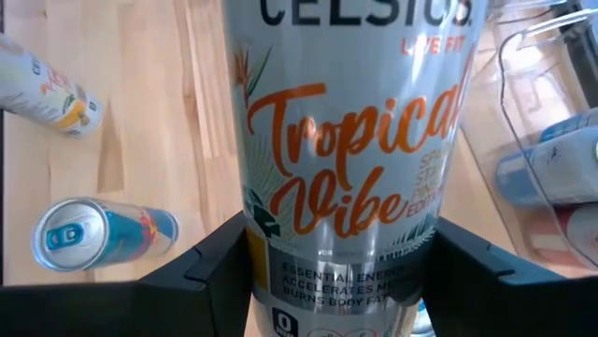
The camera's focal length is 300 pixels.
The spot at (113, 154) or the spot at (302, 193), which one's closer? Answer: The spot at (302, 193).
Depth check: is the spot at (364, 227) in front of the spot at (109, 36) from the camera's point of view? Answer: Yes.
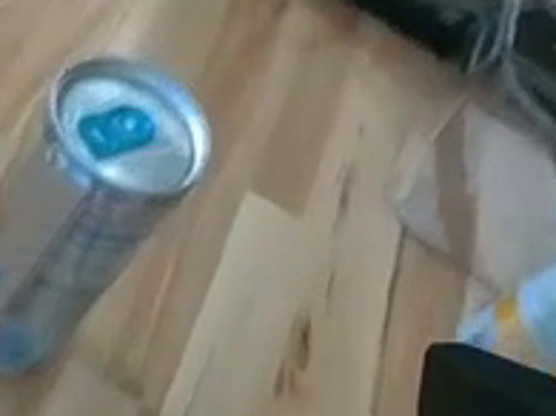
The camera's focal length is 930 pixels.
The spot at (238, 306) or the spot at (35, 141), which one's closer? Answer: The spot at (35, 141).
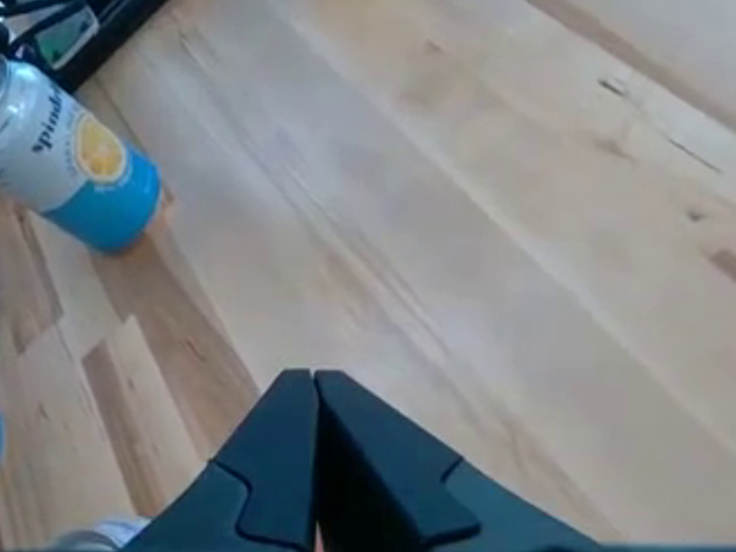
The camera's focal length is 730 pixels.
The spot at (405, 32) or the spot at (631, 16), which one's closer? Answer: The spot at (631, 16).
